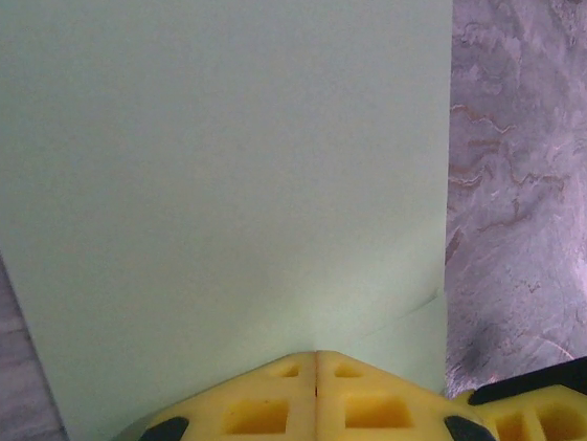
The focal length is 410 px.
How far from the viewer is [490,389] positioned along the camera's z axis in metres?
0.118

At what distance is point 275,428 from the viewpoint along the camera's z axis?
7.2 cm

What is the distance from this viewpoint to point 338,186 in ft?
0.297

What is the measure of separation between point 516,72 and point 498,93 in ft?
0.048

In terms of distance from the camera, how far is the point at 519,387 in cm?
11.4

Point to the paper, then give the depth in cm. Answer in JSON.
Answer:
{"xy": [208, 157], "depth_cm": 6.9}

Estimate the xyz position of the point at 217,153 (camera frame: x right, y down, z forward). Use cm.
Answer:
(-1.3, -1.1, 7.0)

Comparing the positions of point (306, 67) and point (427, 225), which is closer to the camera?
point (306, 67)

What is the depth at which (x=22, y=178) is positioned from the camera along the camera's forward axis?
0.174 ft

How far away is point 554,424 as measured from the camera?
0.348 ft

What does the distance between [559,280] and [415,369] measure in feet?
0.440

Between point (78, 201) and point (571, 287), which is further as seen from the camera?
point (571, 287)

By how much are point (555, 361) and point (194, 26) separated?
0.262 metres

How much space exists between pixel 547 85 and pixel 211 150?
14.9cm

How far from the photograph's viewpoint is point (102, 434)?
6.6 cm

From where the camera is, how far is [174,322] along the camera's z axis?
70 mm

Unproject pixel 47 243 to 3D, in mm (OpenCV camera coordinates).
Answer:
(-33, 3, 56)

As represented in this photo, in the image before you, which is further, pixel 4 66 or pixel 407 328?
pixel 407 328
